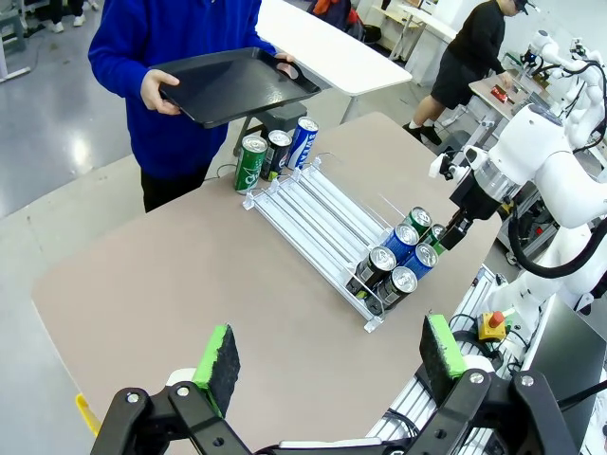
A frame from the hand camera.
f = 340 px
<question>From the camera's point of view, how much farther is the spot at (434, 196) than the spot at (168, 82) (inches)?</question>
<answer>About 14.3 inches.</answer>
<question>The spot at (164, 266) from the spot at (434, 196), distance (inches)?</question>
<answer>About 30.3 inches.</answer>
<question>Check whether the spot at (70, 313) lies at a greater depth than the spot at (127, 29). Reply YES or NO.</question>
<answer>NO.</answer>
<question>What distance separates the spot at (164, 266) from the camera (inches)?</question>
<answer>About 23.6 inches.</answer>
